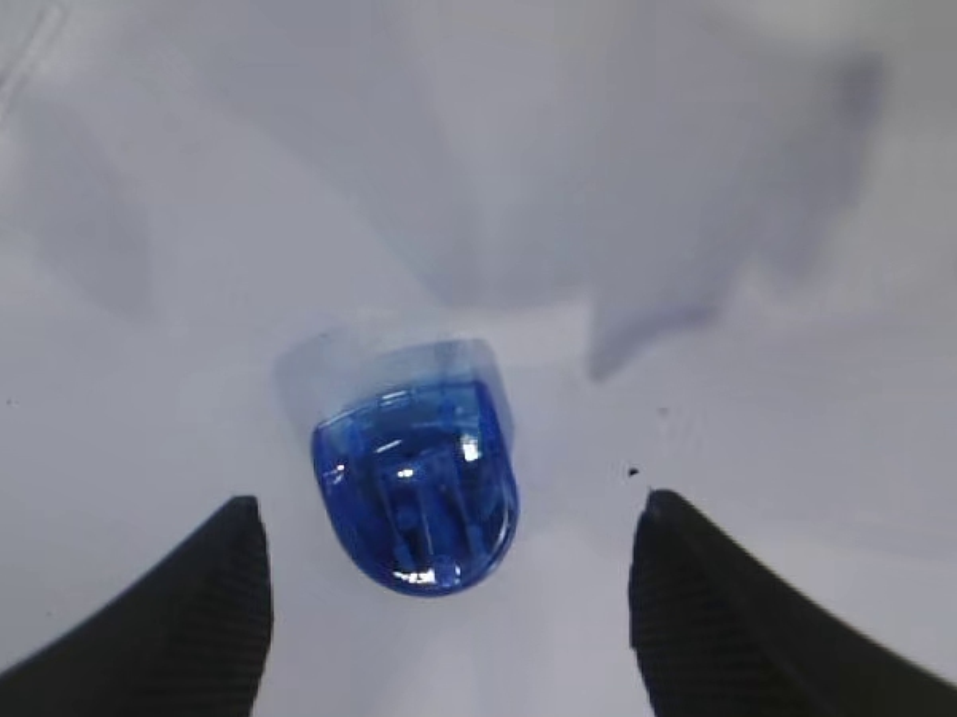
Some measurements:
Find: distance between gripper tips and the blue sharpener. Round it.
Around 0.03m, I'd say.

